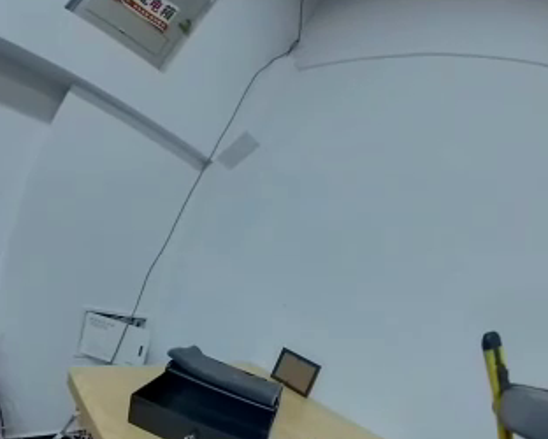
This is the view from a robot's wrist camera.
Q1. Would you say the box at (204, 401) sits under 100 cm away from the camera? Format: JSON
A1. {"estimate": true}

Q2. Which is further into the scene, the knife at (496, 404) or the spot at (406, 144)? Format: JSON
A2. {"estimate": "spot at (406, 144)"}

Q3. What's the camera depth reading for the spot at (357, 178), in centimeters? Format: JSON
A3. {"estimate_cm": 92.3}

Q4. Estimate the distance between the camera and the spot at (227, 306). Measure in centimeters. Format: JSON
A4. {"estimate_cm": 101.2}

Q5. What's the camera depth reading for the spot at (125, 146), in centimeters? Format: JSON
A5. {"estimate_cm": 105.2}

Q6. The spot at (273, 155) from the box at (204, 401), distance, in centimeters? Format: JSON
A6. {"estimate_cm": 101.8}

